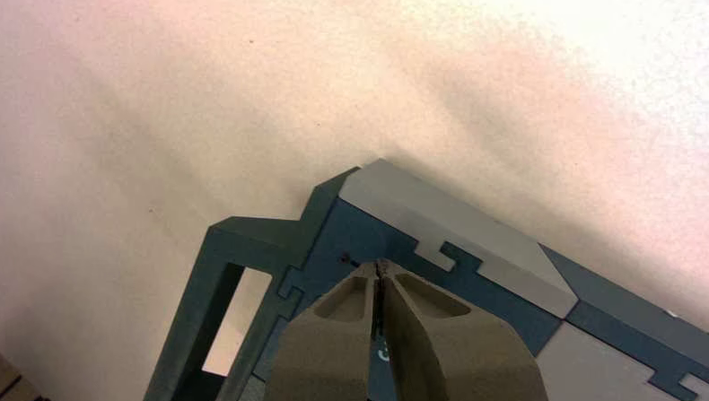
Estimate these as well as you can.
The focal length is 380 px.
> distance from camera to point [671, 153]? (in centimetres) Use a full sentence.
Relative to the camera, point [671, 153] sits at a depth of 20.1 cm.
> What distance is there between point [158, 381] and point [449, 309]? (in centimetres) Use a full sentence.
The segment joining point [158, 381] and point [449, 309] has a length of 17.9 cm.
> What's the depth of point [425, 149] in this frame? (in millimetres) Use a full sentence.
Point [425, 149] sits 230 mm from the camera.
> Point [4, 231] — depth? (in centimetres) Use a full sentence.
The camera is separated from point [4, 231] by 32.3 cm.
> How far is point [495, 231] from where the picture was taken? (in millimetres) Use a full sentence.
The estimated depth of point [495, 231] from the camera is 184 mm.
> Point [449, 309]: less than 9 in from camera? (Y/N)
Y
